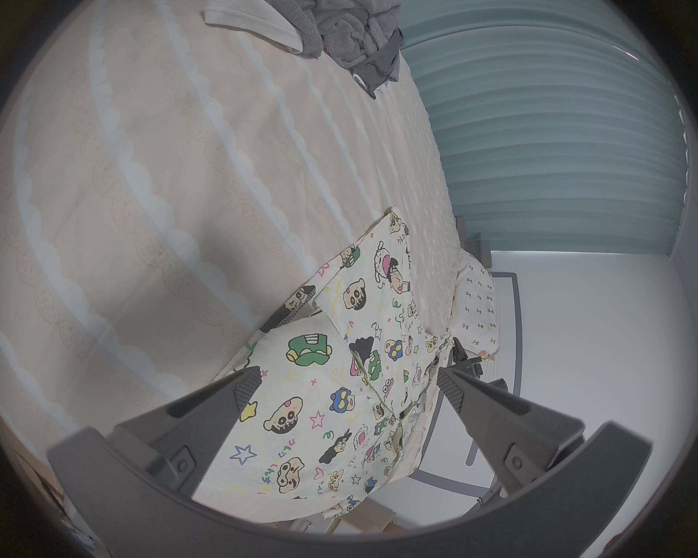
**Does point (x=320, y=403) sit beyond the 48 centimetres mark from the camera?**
no

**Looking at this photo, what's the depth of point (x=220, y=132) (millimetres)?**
around 108 millimetres

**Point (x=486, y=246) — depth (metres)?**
around 1.428 metres

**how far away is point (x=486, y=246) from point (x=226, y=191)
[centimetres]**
around 187.7 centimetres

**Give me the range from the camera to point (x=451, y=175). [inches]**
around 45.6 inches

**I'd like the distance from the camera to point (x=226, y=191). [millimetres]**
around 121 millimetres

